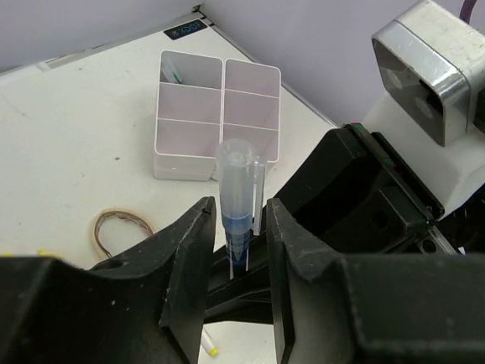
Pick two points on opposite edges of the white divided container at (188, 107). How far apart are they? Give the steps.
Physical size ≈ 19.2 cm
Opposite edges: (185, 179), (192, 55)
Size in pixels = √((192 - 185)² + (179 - 55)²) = 124 px
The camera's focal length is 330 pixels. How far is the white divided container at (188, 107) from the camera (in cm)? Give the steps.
Depth = focal length × physical size / size in pixels = 330 × 19.2 / 124 = 51.1 cm
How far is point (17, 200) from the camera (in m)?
0.440
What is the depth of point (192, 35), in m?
0.743
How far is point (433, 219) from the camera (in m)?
0.127
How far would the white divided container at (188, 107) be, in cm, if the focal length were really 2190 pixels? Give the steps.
Depth = focal length × physical size / size in pixels = 2190 × 19.2 / 124 = 339.1 cm
